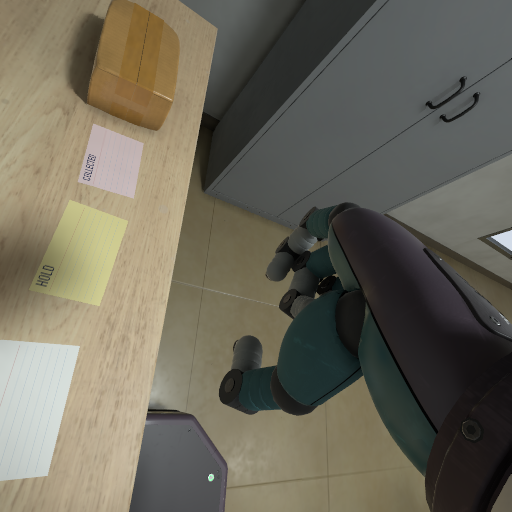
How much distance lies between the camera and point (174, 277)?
1.381m

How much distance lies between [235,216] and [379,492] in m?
1.722

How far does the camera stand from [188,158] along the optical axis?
1.745ft

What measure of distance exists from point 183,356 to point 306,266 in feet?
4.064

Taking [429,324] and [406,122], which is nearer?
[429,324]

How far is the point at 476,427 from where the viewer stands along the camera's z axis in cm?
5.4

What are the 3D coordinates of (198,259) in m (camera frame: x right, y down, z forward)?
(-0.283, 0.017, 1.480)

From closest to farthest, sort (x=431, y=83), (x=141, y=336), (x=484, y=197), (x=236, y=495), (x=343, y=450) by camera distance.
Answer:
(x=141, y=336), (x=431, y=83), (x=236, y=495), (x=343, y=450), (x=484, y=197)

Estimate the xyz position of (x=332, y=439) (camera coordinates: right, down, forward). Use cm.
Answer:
(40.5, 97.1, 159.4)

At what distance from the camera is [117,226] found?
0.424 m

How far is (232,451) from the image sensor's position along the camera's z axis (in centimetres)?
128.4

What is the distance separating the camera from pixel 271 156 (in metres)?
1.332

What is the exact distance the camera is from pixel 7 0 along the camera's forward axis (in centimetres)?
43.7

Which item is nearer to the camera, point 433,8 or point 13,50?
point 13,50

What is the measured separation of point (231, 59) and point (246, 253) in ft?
3.095

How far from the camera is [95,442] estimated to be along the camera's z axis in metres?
0.336

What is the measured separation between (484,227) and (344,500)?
2399 mm

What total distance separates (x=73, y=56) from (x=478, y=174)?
7.774 ft

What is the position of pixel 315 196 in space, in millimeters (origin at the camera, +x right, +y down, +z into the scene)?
(312, -312, 1581)

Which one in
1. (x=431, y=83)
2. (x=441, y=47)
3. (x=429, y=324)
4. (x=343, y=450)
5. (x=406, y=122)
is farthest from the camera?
(x=343, y=450)

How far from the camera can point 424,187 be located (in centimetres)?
146.3

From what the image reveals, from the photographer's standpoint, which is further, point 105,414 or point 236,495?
point 236,495

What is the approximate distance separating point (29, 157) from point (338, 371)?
1.515ft
